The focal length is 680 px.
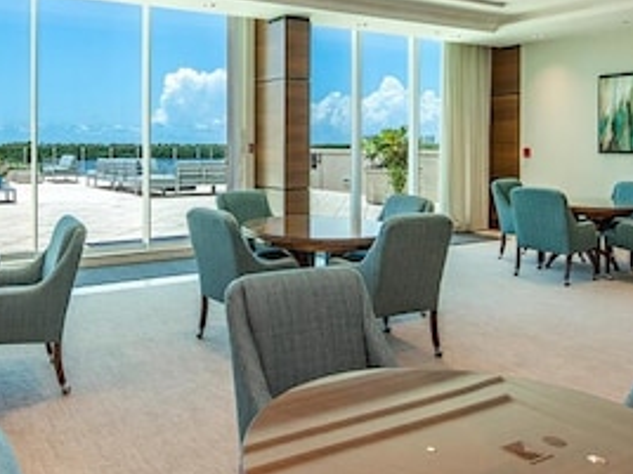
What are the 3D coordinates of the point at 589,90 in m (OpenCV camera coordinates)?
(3.35, -1.90, 8.92)

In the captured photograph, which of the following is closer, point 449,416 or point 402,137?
point 449,416

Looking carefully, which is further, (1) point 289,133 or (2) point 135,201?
(2) point 135,201

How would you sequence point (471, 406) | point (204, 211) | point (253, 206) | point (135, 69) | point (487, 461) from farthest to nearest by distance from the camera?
point (135, 69) → point (253, 206) → point (204, 211) → point (471, 406) → point (487, 461)

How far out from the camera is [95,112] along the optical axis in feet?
23.3

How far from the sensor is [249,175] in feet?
25.9

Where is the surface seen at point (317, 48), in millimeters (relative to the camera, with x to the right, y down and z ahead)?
(-10, -2456, 8551)

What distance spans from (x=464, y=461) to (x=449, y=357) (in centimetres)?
298

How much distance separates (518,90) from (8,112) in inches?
269

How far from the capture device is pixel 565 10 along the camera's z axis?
25.6ft

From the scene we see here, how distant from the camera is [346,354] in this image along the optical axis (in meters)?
2.17

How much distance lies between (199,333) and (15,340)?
4.81 ft

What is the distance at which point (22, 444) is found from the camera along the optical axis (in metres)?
2.92

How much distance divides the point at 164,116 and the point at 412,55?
381cm

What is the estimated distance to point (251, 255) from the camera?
4087 millimetres

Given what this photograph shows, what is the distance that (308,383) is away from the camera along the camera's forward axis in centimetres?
190

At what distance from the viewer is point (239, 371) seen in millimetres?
1971

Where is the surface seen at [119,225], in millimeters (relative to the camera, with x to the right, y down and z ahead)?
(-2444, -160, 8092)

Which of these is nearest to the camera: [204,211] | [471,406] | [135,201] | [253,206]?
[471,406]

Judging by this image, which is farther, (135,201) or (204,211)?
(135,201)

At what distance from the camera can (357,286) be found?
7.31ft

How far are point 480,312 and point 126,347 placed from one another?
8.87 ft

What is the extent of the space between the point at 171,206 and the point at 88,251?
1.73 m
